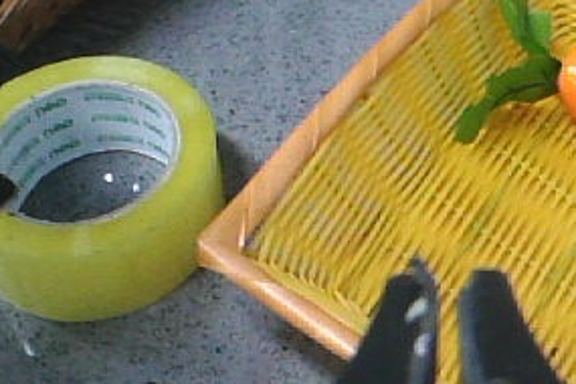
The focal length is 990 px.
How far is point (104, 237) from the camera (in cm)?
39.5
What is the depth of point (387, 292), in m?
0.107
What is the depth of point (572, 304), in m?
0.432
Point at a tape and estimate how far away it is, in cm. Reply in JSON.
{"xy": [73, 110], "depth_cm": 46.2}
